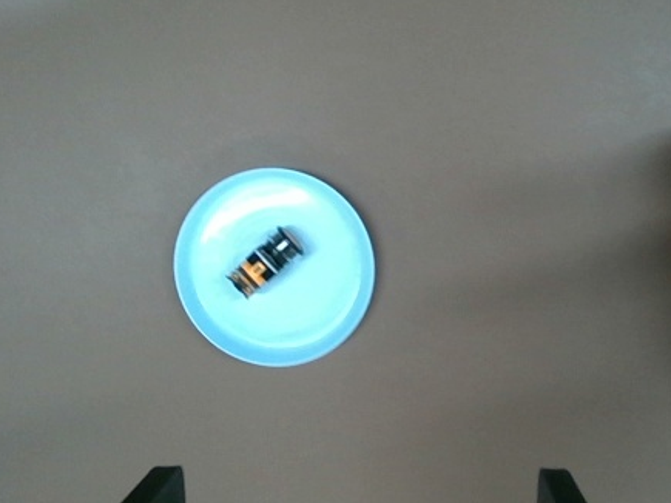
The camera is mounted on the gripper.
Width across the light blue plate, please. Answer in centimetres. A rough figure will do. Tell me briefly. Side to side, the width of the light blue plate is about 18 centimeters.
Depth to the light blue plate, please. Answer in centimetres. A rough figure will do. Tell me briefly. Seen from the camera, the light blue plate lies at a depth of 57 centimeters.
